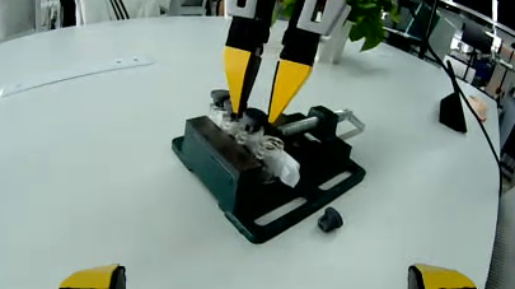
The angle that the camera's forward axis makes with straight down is 57 degrees.
